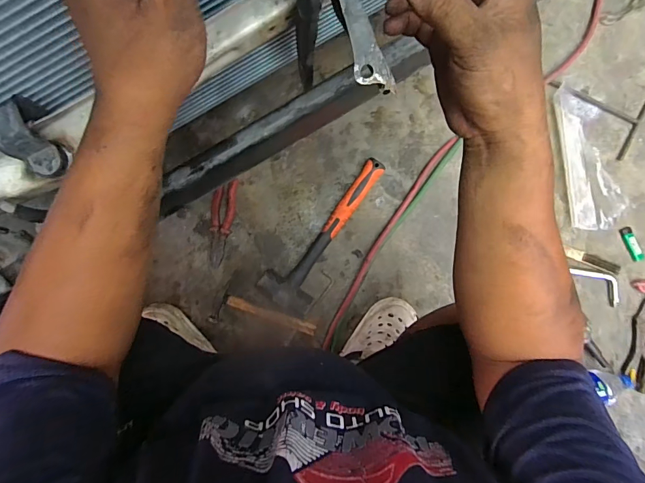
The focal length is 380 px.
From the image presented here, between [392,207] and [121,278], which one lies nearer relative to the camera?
[121,278]

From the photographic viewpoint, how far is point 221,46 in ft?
1.184

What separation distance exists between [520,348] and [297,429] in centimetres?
21.9

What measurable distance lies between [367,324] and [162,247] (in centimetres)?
48.5

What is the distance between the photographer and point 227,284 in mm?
862

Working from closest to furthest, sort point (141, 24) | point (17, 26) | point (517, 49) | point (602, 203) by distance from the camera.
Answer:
point (141, 24) → point (517, 49) → point (17, 26) → point (602, 203)

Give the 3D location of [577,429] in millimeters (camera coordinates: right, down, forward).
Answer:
(195, 144, 291)

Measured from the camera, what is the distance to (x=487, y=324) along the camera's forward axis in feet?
1.197

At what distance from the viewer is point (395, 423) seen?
1.054ft

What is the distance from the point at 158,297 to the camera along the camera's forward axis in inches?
33.61

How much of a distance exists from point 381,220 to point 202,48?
0.657 meters

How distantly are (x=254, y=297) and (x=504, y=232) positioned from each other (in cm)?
64.1

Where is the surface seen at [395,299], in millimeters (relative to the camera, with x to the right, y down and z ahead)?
(162, 128, 843)

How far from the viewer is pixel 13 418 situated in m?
0.243

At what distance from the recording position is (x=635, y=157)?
0.825 metres

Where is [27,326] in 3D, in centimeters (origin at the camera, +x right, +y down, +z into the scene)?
(-22.2, 6.4, 28.5)

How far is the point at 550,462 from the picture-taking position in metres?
0.268

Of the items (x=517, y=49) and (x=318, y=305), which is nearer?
(x=517, y=49)

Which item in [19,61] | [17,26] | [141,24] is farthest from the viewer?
[19,61]

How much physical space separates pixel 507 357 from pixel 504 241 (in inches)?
4.84

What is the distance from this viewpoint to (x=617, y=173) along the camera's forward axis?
2.716 feet

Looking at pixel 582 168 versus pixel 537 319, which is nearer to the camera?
pixel 537 319

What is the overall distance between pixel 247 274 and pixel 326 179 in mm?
280
